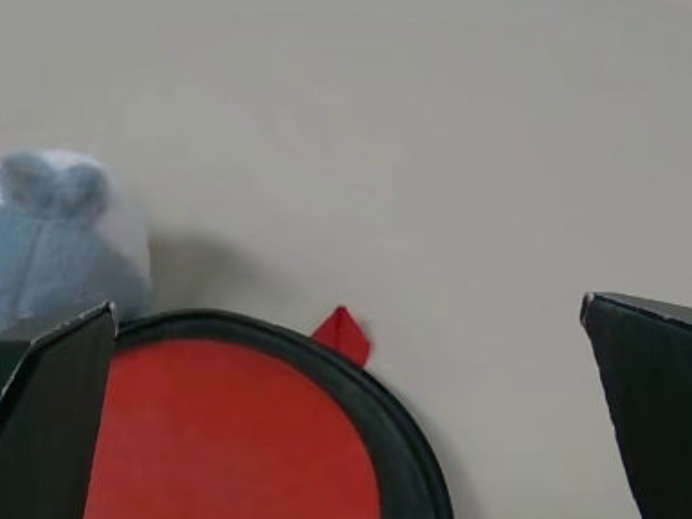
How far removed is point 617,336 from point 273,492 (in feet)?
0.476

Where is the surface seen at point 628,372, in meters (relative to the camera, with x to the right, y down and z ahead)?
(0.035, 0.014, 0.094)

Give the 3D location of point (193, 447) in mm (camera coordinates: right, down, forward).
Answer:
(-49, 60, 225)

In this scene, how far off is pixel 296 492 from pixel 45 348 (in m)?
0.154

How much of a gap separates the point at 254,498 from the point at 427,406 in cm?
7.1

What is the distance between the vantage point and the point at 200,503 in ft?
0.698

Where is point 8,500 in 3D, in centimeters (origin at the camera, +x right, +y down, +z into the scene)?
(-3.2, 2.3, 6.4)

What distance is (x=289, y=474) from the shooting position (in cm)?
22.0

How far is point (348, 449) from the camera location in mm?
225

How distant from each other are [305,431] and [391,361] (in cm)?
5.1

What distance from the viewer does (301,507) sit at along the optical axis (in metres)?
0.212

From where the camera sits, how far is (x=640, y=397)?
92 millimetres

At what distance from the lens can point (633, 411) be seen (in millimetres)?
93

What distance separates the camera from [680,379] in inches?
3.29

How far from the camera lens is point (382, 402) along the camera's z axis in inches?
9.30

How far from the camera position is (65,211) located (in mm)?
216

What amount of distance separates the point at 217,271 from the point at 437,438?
112mm
